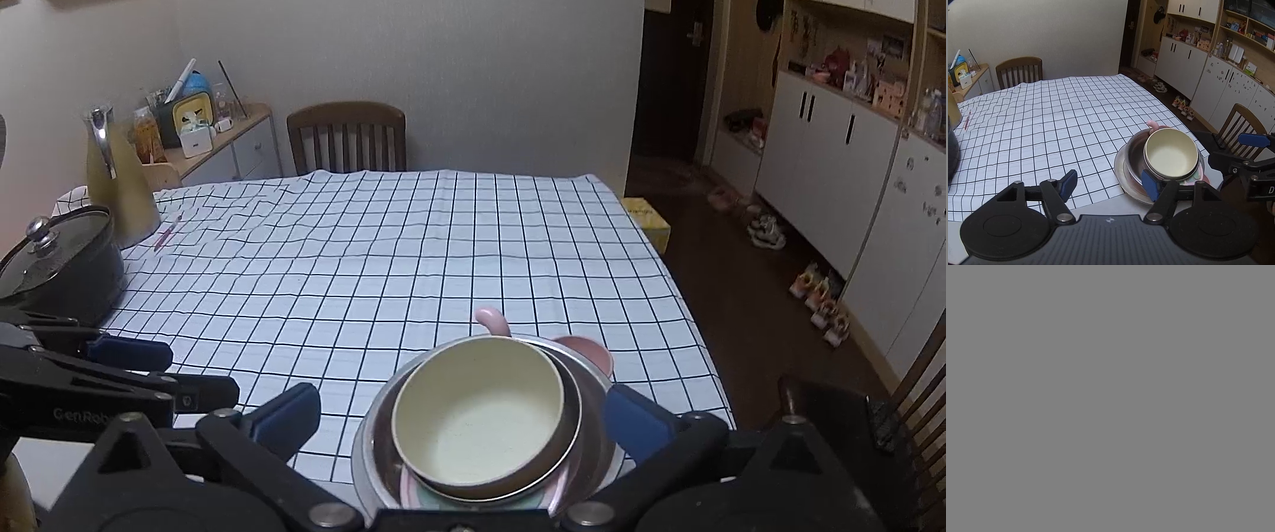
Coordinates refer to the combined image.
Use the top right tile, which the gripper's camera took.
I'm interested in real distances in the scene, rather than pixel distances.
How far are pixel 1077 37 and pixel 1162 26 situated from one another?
2.221m

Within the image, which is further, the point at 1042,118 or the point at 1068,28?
the point at 1068,28

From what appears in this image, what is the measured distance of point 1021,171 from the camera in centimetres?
29.7

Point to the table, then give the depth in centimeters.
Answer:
(1050, 126), 41.9 centimeters

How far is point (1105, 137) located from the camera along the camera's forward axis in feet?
1.348

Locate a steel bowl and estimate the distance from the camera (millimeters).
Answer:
(1133,151), 279 millimeters

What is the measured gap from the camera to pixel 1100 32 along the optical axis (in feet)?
3.754

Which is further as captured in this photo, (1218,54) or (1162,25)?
(1162,25)

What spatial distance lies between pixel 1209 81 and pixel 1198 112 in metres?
0.486

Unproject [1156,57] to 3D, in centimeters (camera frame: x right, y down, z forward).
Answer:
(87.8, -145.0, 247.5)

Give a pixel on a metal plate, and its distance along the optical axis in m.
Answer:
[1118,168], 0.309 m

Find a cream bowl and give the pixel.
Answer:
(1172, 153)

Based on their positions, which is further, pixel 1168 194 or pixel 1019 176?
pixel 1019 176

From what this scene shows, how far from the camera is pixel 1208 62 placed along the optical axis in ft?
4.984

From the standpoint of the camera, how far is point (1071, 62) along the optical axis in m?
1.244

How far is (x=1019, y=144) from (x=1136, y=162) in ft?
0.980

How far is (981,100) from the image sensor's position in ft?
1.616

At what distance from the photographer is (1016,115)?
0.443 metres

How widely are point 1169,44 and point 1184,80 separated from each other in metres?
0.680

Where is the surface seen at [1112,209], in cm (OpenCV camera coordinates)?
(0.6, 13.8, 26.4)

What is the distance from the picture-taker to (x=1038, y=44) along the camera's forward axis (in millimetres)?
1004
